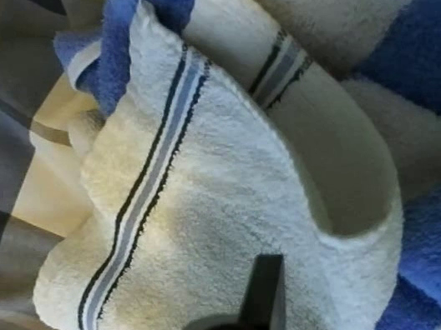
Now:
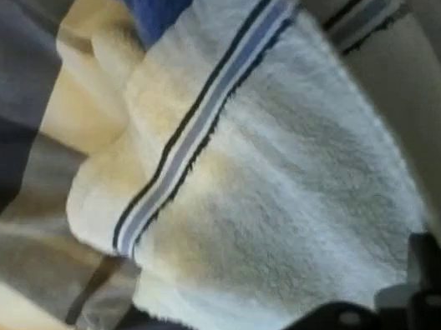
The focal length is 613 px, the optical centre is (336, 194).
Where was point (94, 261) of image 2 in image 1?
out of view
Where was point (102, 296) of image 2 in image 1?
out of view
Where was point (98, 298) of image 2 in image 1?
out of view
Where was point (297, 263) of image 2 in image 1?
out of view
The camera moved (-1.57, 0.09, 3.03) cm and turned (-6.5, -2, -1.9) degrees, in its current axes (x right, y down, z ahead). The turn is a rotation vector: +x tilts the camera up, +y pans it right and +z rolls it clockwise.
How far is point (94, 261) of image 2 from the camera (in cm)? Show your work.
Same point in image 1: out of view, so can't triangulate
Depth ≈ 43.1 cm
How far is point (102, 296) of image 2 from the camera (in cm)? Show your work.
Same point in image 1: out of view, so can't triangulate
Depth ≈ 44.1 cm
